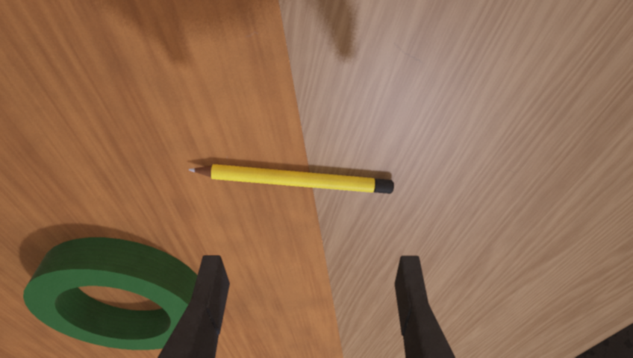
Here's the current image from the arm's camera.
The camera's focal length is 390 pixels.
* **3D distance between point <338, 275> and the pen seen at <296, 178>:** 11 centimeters.
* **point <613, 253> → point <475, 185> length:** 13 centimeters.
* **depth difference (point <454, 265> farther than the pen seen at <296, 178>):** 7 centimeters.
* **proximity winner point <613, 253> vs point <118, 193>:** Point <118, 193>.
